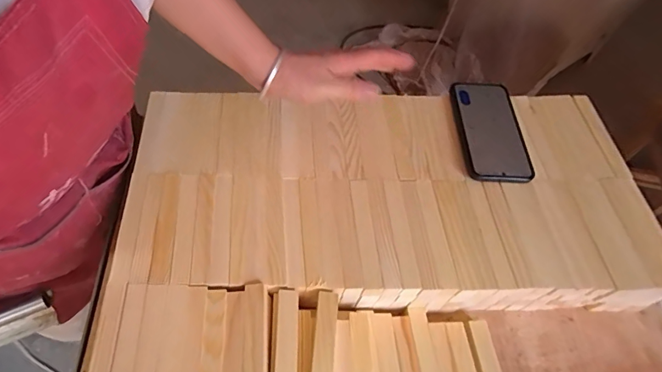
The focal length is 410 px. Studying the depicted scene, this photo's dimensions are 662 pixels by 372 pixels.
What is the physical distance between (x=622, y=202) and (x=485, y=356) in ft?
0.82

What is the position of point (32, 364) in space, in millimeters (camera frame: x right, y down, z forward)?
(-895, 533, 1099)

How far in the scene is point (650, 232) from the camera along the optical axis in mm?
518

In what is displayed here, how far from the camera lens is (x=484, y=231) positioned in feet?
1.62

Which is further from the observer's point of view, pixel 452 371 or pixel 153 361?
pixel 452 371

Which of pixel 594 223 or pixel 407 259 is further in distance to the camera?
pixel 594 223

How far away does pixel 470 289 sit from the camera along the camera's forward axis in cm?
44.6

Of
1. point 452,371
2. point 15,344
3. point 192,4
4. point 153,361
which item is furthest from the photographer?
point 15,344

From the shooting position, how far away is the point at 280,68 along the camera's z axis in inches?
17.38

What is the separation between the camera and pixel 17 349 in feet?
3.65

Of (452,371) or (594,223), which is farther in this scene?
(594,223)

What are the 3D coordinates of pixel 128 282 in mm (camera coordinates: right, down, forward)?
(-210, 100, 397)

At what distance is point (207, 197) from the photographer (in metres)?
0.47

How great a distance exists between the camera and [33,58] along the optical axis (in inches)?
8.28

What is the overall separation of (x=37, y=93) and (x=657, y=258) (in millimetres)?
606

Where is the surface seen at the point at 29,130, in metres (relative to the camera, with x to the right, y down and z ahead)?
(-0.182, -0.034, 0.229)

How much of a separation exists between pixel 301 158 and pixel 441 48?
146.7 cm

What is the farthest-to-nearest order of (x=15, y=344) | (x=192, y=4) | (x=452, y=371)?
1. (x=15, y=344)
2. (x=452, y=371)
3. (x=192, y=4)

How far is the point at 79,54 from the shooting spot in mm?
241

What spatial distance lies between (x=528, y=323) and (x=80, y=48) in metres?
0.54

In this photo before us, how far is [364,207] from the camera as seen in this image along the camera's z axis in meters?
0.49

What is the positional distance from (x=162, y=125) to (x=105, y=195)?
0.12m
